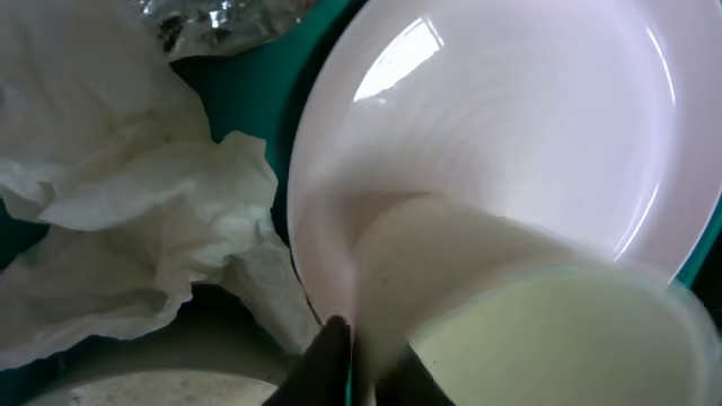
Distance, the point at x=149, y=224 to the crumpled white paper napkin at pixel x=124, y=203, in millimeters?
11 mm

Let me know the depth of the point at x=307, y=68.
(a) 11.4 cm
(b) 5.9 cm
a

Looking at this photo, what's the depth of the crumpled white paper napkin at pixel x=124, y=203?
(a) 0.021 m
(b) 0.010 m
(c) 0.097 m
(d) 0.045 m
c

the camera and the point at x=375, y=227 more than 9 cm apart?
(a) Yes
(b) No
a

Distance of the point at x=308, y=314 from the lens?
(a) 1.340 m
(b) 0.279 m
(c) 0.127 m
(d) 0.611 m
c

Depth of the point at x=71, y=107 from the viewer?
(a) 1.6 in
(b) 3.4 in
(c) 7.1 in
b

